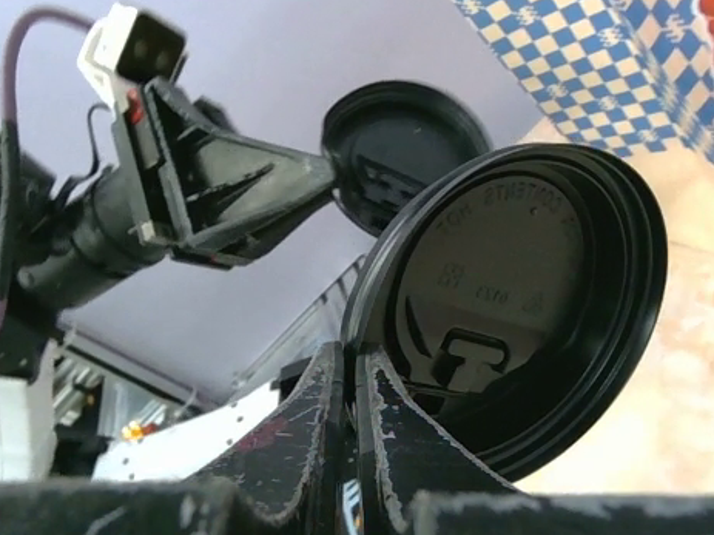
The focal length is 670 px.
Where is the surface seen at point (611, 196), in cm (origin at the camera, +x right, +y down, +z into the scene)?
(6.2, -1.7, 16.0)

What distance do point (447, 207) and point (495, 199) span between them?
1.3 cm

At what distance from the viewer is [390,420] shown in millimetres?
97

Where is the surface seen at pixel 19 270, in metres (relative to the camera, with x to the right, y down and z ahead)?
(-0.195, 0.002, 0.389)

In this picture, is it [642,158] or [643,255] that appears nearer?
[643,255]

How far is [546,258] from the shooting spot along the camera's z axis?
17.0 cm

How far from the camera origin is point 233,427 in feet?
1.75

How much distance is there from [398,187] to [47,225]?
8.05 inches

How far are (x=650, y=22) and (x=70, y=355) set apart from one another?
0.71m

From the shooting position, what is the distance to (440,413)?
17.0 centimetres

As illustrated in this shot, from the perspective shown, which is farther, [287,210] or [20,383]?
[20,383]

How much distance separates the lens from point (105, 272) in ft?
1.27

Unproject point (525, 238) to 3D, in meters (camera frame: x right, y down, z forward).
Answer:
(0.042, -0.007, 0.164)

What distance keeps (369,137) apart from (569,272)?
178mm

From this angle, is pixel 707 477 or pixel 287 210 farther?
pixel 707 477

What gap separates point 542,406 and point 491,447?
18 mm

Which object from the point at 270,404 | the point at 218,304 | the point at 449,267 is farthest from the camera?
the point at 218,304

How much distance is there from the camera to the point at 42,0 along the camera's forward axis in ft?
2.02

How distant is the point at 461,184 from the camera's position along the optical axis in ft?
0.48

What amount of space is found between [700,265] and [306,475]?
49.1 centimetres

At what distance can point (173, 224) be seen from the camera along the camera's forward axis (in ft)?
1.10

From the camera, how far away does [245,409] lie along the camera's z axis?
21.07 inches

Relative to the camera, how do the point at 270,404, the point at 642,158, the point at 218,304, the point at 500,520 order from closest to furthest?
the point at 500,520, the point at 642,158, the point at 270,404, the point at 218,304
